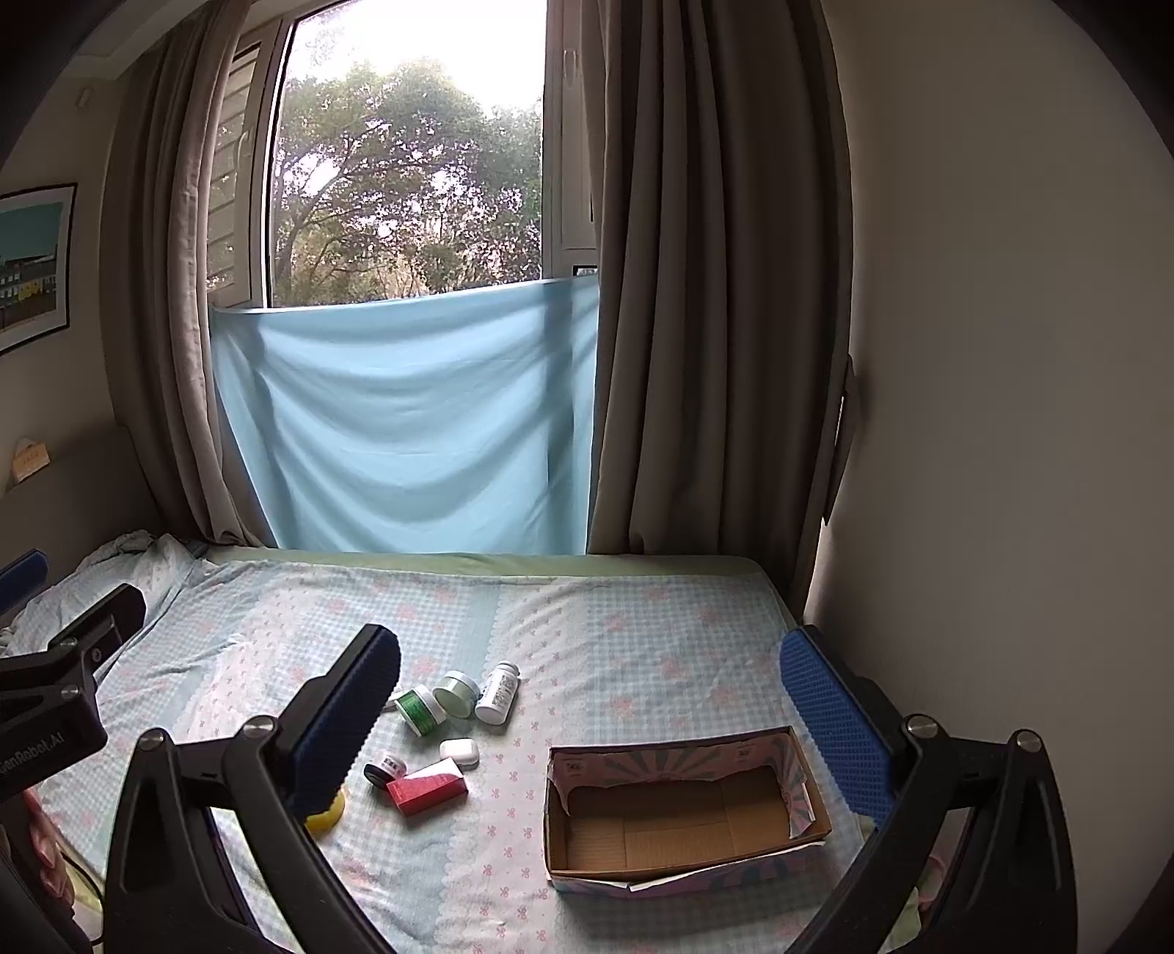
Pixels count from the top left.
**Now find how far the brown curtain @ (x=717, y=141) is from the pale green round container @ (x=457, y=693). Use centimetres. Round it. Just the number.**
112

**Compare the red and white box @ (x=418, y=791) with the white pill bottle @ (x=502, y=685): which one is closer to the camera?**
red and white box

